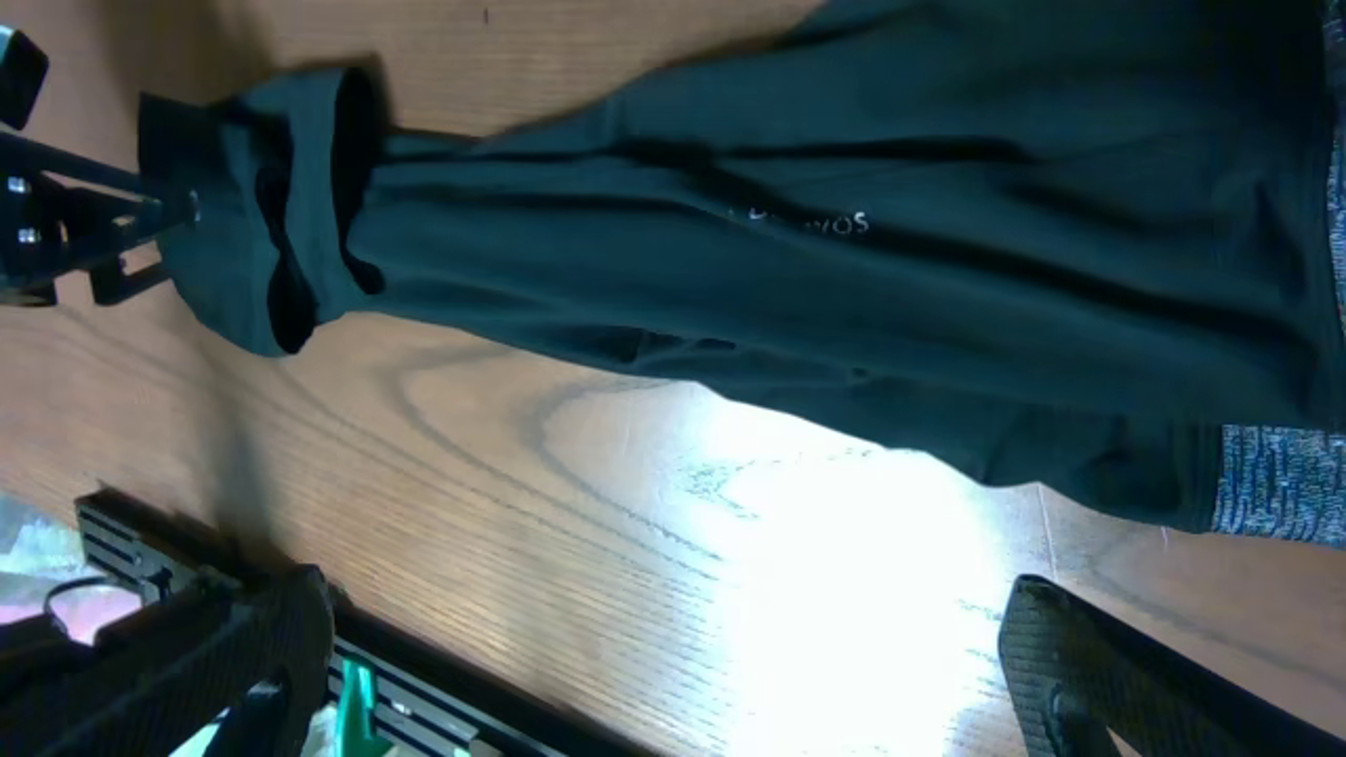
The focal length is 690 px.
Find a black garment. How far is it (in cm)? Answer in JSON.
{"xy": [941, 223], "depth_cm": 21.8}
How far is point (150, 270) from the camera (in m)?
0.399
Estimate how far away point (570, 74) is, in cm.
28.2
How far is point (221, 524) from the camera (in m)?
0.491
